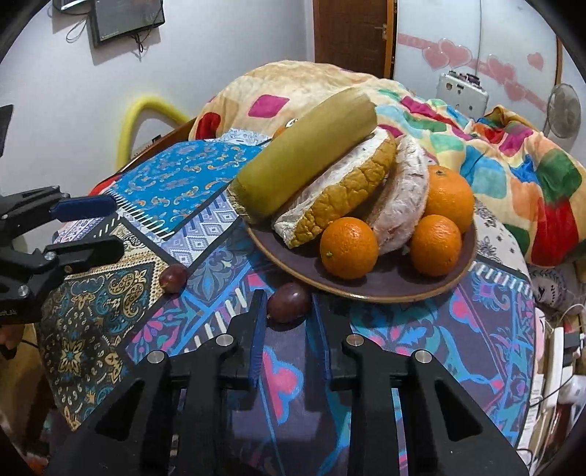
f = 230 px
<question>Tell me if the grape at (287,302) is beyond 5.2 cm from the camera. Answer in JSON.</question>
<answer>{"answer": true}</answer>
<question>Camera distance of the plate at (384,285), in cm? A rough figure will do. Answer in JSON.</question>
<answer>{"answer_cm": 12}</answer>
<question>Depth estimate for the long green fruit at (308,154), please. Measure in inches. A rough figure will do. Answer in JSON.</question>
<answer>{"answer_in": 5}</answer>
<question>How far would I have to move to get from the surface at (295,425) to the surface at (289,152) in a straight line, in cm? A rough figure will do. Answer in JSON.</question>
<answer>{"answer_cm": 15}</answer>
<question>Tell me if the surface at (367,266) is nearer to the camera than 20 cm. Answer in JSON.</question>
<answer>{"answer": true}</answer>
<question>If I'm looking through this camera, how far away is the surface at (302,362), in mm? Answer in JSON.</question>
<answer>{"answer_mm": 106}</answer>
